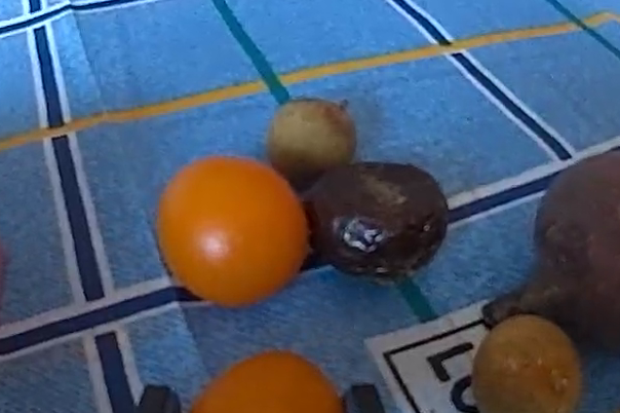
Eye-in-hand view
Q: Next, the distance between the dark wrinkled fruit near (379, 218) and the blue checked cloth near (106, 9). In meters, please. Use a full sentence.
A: The vector from the dark wrinkled fruit near (379, 218) to the blue checked cloth near (106, 9) has a length of 0.166 meters.
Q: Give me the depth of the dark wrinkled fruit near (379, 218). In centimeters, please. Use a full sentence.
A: The dark wrinkled fruit near (379, 218) has a depth from the camera of 14.7 centimeters.
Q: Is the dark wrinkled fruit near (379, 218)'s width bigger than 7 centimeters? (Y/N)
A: N
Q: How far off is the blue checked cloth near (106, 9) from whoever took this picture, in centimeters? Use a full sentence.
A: Looking through the camera, the blue checked cloth near (106, 9) is about 24.8 centimeters away.
